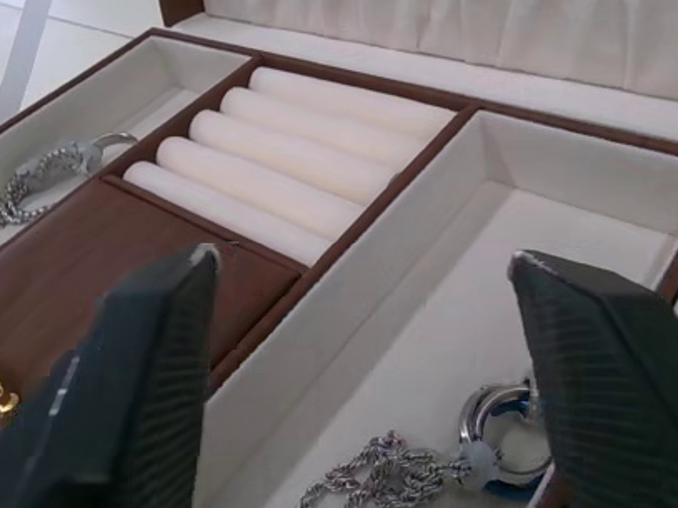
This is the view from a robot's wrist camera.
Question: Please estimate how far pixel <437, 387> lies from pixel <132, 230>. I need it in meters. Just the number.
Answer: 0.085

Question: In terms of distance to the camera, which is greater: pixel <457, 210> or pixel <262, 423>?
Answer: pixel <457, 210>

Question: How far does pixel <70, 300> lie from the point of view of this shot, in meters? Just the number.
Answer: 0.151

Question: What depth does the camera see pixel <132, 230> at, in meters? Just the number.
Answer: 0.166

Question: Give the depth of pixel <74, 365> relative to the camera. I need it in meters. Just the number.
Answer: 0.071

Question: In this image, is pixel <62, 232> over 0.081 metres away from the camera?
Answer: Yes

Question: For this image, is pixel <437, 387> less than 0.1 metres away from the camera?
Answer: No

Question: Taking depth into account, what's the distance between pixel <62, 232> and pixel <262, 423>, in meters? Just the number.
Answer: 0.077

